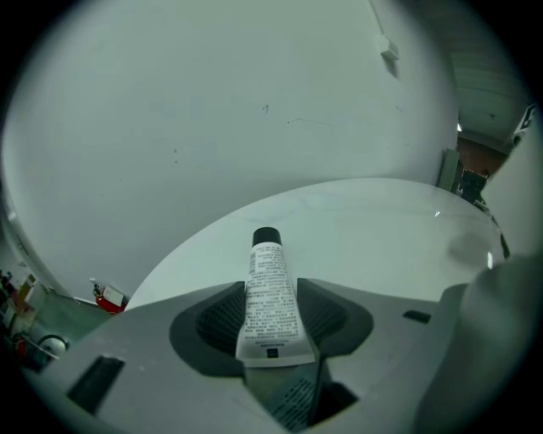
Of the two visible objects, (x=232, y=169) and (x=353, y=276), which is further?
(x=232, y=169)

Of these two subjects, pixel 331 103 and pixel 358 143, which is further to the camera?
pixel 358 143

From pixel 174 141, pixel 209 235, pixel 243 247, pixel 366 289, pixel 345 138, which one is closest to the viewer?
pixel 366 289

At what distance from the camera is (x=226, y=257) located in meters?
0.158

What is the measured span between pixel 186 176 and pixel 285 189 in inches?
10.99

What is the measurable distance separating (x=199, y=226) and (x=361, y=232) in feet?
1.336

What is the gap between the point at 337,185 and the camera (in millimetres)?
365

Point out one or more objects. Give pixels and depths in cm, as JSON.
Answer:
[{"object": "makeup tube", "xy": [268, 269], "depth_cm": 10.5}]

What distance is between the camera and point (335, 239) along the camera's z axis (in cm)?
16.9

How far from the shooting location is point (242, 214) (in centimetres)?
25.2

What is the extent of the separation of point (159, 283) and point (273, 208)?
227 millimetres

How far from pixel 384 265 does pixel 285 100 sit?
0.397 metres

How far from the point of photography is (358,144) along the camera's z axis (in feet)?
1.164

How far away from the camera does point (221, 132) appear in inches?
10.54

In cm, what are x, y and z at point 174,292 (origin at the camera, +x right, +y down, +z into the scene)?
(-10.8, 8.4, 11.2)

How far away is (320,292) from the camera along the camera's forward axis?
0.229 ft

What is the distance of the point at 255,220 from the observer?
0.749ft

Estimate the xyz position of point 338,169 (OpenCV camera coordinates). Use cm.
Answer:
(23.0, -16.0, 38.5)
